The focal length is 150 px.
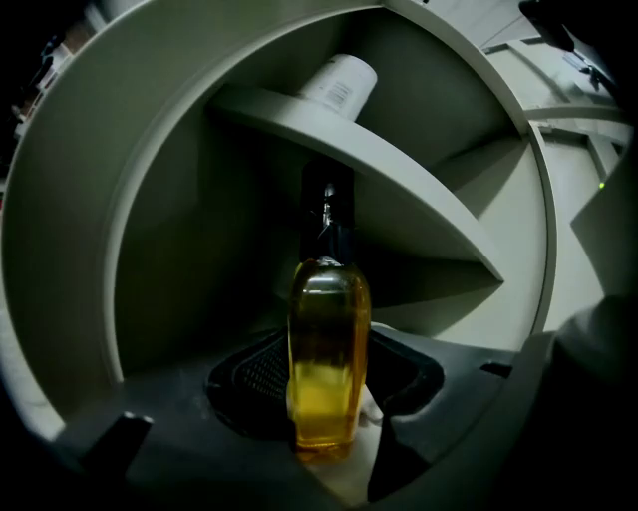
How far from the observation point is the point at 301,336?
0.227 feet

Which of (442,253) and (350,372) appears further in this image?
(442,253)

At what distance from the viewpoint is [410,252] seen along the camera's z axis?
235mm

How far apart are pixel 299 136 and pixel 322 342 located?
0.101 metres

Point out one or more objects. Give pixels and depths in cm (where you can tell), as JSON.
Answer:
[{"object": "shelf", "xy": [399, 171], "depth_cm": 6.7}, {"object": "white cylindrical container", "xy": [339, 81]}]

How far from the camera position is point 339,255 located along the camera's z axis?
77 mm

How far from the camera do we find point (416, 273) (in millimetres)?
246

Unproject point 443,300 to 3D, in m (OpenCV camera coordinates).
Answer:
(0.174, 0.066, 0.174)

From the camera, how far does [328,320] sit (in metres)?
0.069

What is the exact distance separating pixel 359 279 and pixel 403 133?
0.345m

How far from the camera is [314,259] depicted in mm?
78

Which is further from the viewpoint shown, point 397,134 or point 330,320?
point 397,134

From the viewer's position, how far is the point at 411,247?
20.4cm

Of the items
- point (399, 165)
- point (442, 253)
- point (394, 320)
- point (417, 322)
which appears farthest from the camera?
point (394, 320)

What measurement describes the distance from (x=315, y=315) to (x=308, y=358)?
0.025 metres

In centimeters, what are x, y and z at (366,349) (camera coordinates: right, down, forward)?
(2.5, 5.3, 7.3)

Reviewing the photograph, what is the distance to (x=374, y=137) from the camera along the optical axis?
0.064 m
